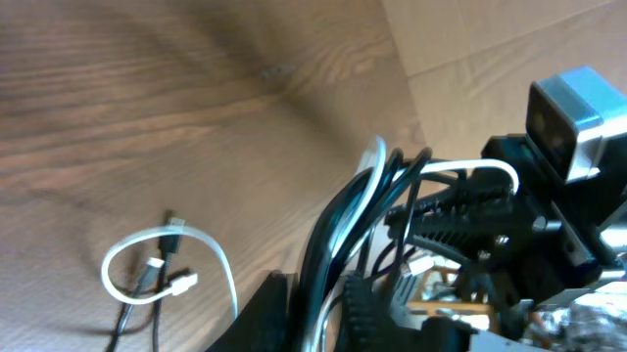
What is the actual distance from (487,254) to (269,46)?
39.5 cm

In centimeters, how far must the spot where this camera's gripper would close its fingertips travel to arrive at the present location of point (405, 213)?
10.5

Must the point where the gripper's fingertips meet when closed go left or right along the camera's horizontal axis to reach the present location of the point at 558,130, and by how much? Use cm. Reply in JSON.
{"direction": "right", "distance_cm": 11.9}

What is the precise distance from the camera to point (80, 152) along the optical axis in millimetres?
261

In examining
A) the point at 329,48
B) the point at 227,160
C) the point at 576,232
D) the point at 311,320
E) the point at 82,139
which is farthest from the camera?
the point at 329,48

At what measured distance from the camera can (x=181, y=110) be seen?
33.7cm

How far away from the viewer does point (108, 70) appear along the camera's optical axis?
0.286m

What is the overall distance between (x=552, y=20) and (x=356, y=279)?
0.841m

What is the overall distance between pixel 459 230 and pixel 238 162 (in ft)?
0.894

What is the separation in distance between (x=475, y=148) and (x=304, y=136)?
0.578 m

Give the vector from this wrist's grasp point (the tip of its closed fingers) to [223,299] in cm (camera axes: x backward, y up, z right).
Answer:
(-24.7, -9.9, -9.8)

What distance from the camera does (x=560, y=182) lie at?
17.3 centimetres

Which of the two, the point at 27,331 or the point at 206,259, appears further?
the point at 206,259

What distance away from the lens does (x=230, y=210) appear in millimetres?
367

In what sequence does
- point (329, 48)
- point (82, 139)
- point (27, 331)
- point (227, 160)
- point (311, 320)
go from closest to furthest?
point (311, 320) → point (27, 331) → point (82, 139) → point (227, 160) → point (329, 48)

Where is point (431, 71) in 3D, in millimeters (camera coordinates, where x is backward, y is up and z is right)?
(-836, 277, 305)

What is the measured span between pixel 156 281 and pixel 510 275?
0.943 ft

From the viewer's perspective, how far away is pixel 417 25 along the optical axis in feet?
2.647

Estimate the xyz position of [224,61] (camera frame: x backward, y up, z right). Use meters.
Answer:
(-0.392, 0.143, -0.112)

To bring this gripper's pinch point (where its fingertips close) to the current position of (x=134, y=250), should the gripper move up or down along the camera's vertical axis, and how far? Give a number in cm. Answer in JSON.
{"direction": "down", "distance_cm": 3.2}

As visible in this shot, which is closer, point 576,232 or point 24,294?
point 576,232

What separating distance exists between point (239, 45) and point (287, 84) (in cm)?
9.2

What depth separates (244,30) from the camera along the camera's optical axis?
42.5 cm

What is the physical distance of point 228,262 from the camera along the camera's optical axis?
355 millimetres

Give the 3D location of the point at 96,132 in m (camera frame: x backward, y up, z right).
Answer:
(-0.272, 0.038, -0.189)

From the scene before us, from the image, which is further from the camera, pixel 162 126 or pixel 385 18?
pixel 385 18

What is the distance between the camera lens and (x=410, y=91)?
882mm
